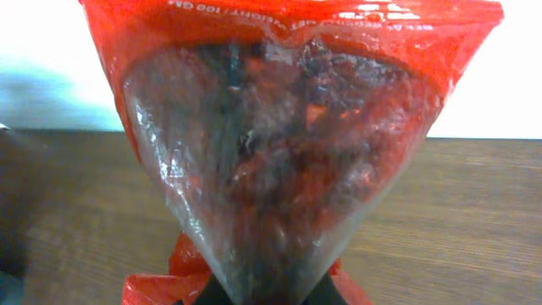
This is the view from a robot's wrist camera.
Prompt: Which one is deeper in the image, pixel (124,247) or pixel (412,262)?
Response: pixel (124,247)

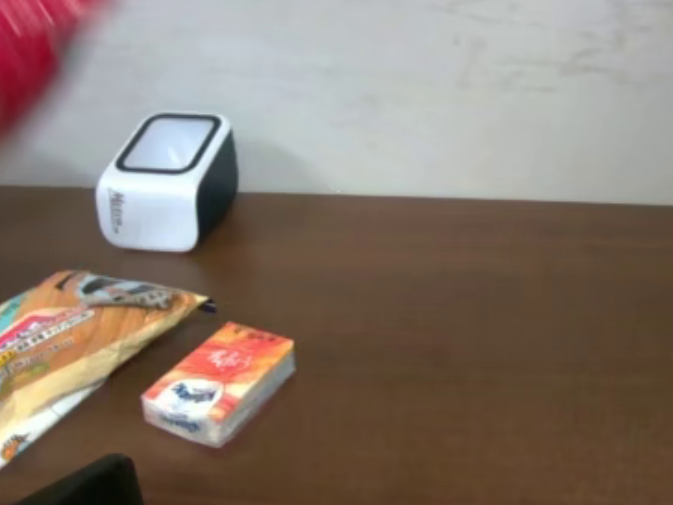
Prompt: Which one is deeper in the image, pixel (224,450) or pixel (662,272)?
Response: pixel (662,272)

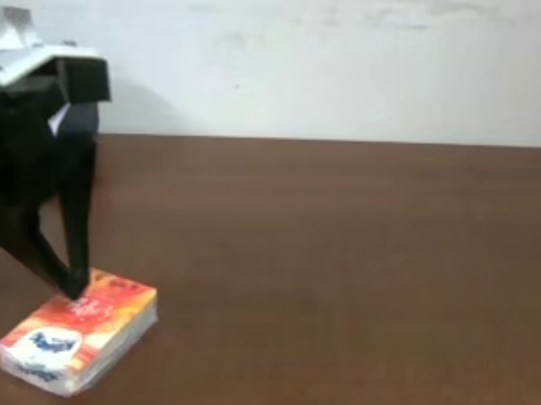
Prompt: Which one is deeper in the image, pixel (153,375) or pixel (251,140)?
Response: pixel (251,140)

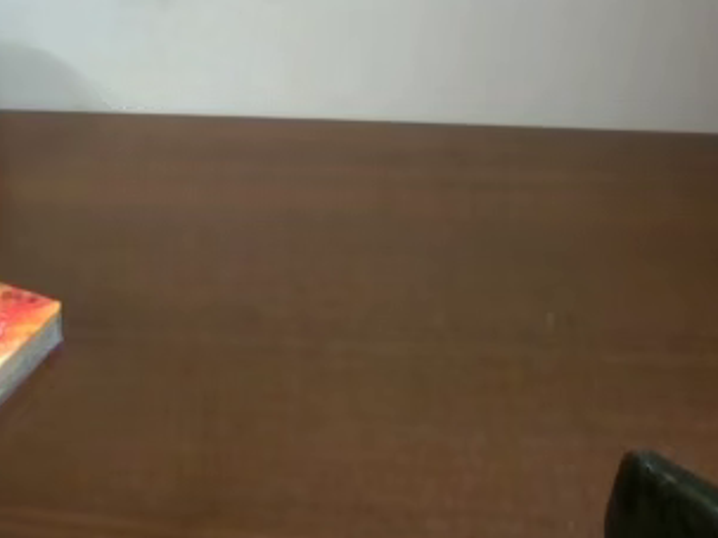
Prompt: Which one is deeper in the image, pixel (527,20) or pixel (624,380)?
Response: pixel (527,20)

